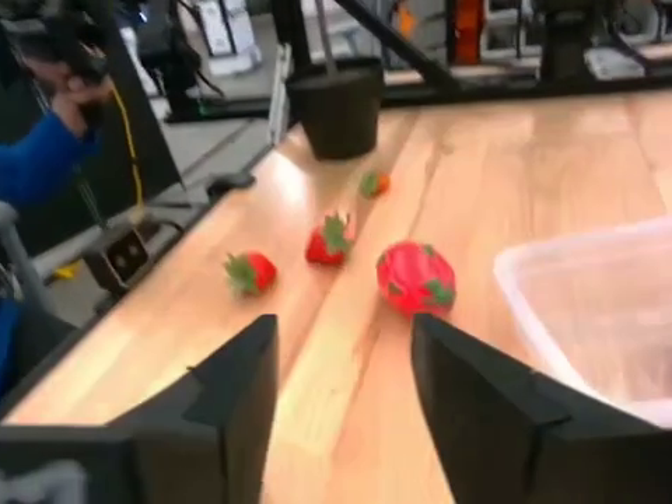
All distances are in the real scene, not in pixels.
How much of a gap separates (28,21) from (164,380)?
1.598ft

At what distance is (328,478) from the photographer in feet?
0.742

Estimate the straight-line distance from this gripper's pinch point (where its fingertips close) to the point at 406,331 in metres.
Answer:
0.201

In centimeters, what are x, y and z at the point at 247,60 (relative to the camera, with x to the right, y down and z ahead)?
(-85.6, -183.0, 427.7)

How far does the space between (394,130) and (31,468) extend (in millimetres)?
599

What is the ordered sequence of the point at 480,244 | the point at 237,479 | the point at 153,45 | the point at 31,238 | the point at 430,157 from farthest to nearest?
the point at 31,238, the point at 153,45, the point at 430,157, the point at 480,244, the point at 237,479

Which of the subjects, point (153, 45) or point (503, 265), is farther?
point (153, 45)

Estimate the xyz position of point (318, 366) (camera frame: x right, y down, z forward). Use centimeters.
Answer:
(-1.2, 7.3, 28.8)

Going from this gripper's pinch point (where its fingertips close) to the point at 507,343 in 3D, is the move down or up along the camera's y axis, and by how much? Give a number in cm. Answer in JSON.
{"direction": "down", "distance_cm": 3.6}

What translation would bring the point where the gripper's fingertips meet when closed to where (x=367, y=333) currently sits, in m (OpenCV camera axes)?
(0.019, 0.036, 0.196)

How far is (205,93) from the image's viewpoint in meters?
0.794

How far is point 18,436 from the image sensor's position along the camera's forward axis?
1.29 inches

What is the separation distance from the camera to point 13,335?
0.701 meters

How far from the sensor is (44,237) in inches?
87.71

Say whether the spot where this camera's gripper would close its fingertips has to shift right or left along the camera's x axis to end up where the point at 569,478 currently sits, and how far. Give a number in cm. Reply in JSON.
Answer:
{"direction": "right", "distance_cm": 2.6}

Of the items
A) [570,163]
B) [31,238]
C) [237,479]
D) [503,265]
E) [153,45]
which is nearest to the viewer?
[237,479]

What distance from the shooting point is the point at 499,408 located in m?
0.069

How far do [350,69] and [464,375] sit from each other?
0.540 metres

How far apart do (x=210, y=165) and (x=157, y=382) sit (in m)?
2.818

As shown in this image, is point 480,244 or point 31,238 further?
point 31,238

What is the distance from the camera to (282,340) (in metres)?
0.312

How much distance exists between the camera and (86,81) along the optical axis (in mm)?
567

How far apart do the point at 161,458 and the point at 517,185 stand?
1.444 ft

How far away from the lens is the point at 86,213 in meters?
2.353

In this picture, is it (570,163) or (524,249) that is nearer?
(524,249)

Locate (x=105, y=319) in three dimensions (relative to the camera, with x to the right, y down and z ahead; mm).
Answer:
(-193, 57, 364)
